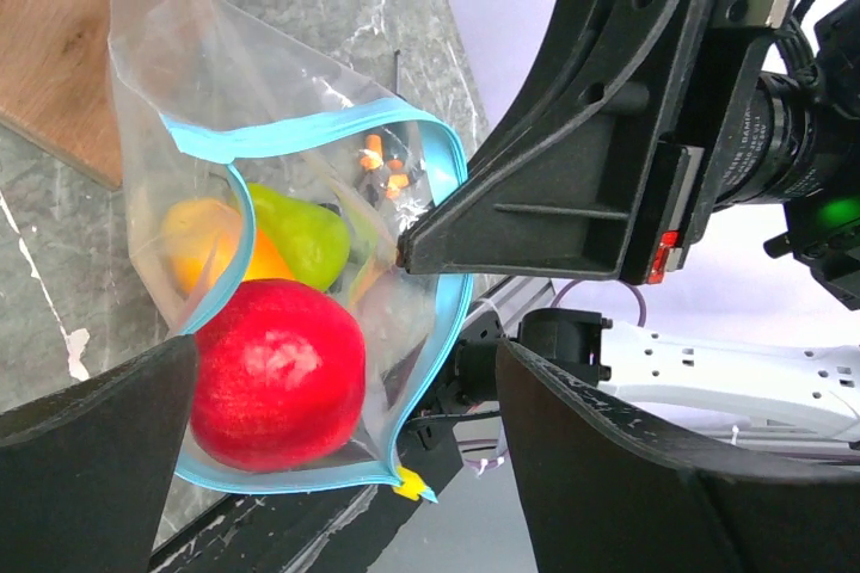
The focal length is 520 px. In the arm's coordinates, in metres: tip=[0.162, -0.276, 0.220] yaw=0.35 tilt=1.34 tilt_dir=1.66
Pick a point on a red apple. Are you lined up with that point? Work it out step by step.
Red apple: at (274, 373)
Spot straight below the gripper: (303, 358)
Offset right in the image ~ -0.007 m
Offset up in the image ~ -0.005 m
Image right, in the arm's axes = (cos(yaw), sin(yaw)) = (cos(0.35), sin(0.35)) = (0.939, 0.343)
Image up, in the arm's axes = (-sin(yaw), cos(yaw)) = (-0.343, 0.939)
Move = offset right * image right + offset up * image up = -0.007 * (0.939, 0.343) + (-0.005) * (-0.343, 0.939) = (-0.005, -0.007) m
New position = tip + move = (0.162, -0.276) + (-0.005, -0.007) = (0.157, -0.283) m
Distance to move = sqrt((-0.005)**2 + (-0.007)**2) = 0.009 m
Lined up (within 0.02 m)? 0.009 < 0.02, so yes
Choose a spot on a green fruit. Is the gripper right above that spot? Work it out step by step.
Green fruit: at (303, 232)
Spot straight below the gripper: (303, 358)
Offset right in the image ~ 0.090 m
Offset up in the image ~ 0.111 m
Image right, in the arm's axes = (cos(yaw), sin(yaw)) = (cos(0.35), sin(0.35)) = (0.939, 0.343)
Image up, in the arm's axes = (-sin(yaw), cos(yaw)) = (-0.343, 0.939)
Move = offset right * image right + offset up * image up = 0.090 * (0.939, 0.343) + 0.111 * (-0.343, 0.939) = (0.046, 0.135) m
New position = tip + move = (0.162, -0.276) + (0.046, 0.135) = (0.208, -0.141) m
Distance to move = sqrt(0.046**2 + 0.135**2) = 0.143 m
Lined up (within 0.02 m)? 0.143 >= 0.02, so no
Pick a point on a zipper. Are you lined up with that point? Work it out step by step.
Zipper: at (436, 149)
Spot straight below the gripper: (303, 358)
Offset right in the image ~ 0.015 m
Offset up in the image ~ 0.066 m
Image right, in the arm's axes = (cos(yaw), sin(yaw)) = (cos(0.35), sin(0.35)) = (0.939, 0.343)
Image up, in the arm's axes = (-sin(yaw), cos(yaw)) = (-0.343, 0.939)
Move = offset right * image right + offset up * image up = 0.015 * (0.939, 0.343) + 0.066 * (-0.343, 0.939) = (-0.009, 0.067) m
New position = tip + move = (0.162, -0.276) + (-0.009, 0.067) = (0.153, -0.209) m
Distance to move = sqrt((-0.009)**2 + 0.067**2) = 0.068 m
Lined up (within 0.02 m)? 0.068 >= 0.02, so no
